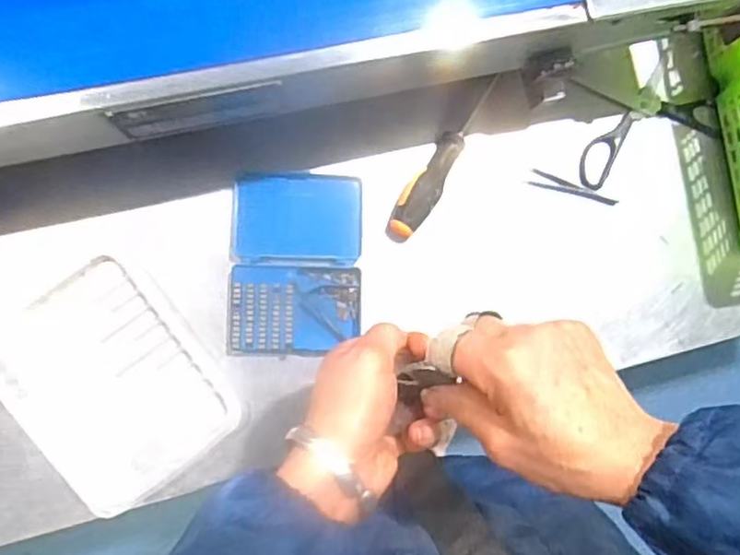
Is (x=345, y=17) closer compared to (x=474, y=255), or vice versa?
(x=345, y=17)

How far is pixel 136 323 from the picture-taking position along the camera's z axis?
551 millimetres

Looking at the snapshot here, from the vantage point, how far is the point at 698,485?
0.906ft

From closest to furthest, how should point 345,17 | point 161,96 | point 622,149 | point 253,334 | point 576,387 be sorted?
point 576,387, point 161,96, point 345,17, point 253,334, point 622,149

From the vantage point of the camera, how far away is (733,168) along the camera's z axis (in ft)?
1.941

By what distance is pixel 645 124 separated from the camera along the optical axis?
23.64 inches

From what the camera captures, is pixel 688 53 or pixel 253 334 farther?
pixel 688 53

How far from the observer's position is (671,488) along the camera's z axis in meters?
0.284

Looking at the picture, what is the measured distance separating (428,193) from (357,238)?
7.1 centimetres

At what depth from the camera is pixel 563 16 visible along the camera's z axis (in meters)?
0.455

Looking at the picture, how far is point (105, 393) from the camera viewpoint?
544 mm

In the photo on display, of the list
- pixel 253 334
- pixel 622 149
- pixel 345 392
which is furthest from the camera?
pixel 622 149

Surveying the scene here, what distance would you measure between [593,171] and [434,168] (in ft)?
0.479

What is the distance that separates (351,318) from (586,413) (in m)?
0.273

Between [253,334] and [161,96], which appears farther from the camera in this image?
[253,334]

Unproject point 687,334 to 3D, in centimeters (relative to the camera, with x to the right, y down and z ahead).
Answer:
(28.2, 5.0, 58.8)

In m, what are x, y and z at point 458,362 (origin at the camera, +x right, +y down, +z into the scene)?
(0.044, 0.043, 0.337)

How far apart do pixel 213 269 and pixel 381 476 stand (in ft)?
0.878

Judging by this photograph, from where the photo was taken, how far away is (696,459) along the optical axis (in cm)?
28.2

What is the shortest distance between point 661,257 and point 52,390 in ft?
1.699

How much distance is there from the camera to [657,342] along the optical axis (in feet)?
1.908

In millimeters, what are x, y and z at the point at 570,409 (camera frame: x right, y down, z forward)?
(94, 62, 311)

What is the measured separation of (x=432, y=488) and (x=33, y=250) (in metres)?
0.357
